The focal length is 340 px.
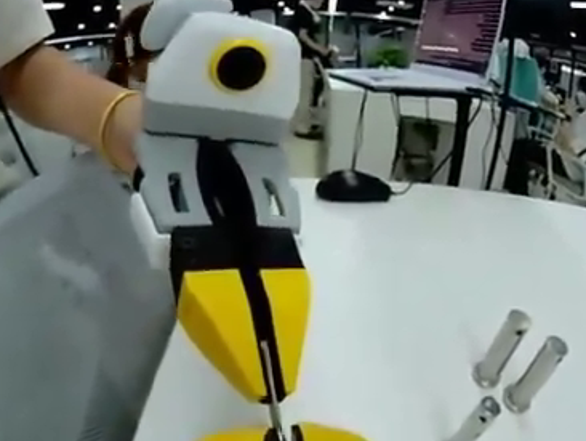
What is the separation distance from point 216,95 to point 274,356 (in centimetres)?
11.5

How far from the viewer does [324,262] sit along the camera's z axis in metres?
0.35

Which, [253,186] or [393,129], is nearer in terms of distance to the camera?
[253,186]

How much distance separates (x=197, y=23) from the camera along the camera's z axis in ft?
0.42

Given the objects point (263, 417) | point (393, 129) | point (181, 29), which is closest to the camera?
point (181, 29)

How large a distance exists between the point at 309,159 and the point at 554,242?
8.511ft

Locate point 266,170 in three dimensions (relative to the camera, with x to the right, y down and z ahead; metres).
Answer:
(-0.013, -0.025, 0.168)

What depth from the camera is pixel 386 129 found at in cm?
191.5

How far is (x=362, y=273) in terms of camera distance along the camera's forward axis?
33.2 cm

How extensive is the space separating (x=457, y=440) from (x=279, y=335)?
0.452 feet

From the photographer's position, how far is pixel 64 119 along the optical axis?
23.3cm

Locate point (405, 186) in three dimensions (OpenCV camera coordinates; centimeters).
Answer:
(18.3, -5.9, 53.2)

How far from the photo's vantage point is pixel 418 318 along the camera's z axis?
0.899 ft

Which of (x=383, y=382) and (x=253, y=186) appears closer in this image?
(x=253, y=186)

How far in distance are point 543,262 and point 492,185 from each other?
6.069 ft

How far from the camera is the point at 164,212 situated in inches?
4.95

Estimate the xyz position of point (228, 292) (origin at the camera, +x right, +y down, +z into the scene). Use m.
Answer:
(-0.021, 0.024, 0.109)

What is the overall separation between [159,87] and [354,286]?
0.25 meters

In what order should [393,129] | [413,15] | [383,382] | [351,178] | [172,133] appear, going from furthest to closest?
[413,15] → [393,129] → [351,178] → [383,382] → [172,133]

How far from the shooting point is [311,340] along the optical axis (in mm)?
253

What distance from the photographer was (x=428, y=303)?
11.45 inches

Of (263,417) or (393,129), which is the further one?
(393,129)

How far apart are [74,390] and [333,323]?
0.712 ft
